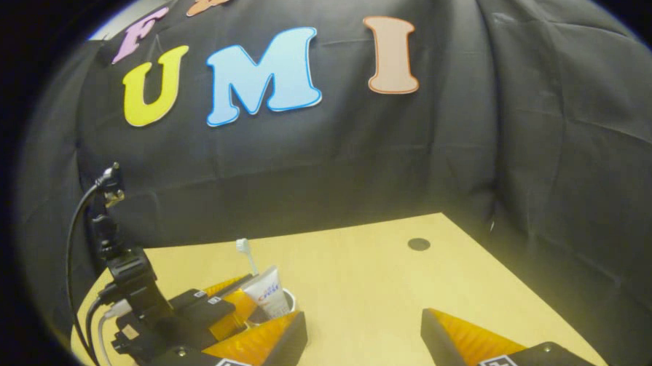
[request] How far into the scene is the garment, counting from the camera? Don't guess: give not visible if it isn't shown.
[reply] not visible
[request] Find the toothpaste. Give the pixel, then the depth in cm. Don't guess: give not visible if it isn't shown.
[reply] (268, 294), 21.1 cm
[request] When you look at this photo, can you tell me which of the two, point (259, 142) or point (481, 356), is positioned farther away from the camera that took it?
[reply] Point (259, 142).
